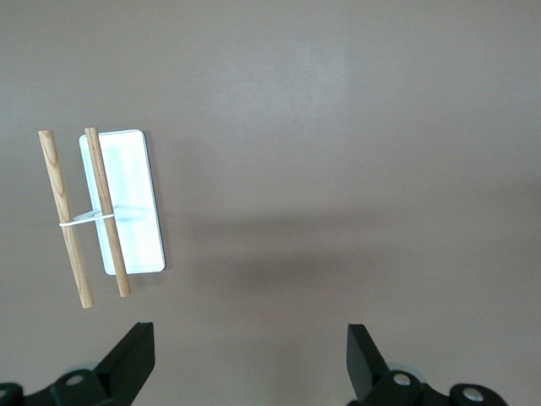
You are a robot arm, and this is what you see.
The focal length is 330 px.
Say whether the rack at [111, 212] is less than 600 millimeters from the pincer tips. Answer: Yes.
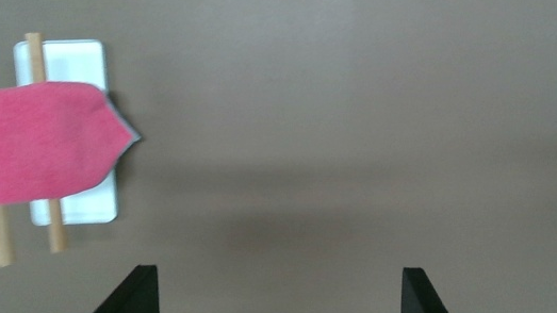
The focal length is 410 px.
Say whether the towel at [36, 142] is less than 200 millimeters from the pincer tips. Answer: No.
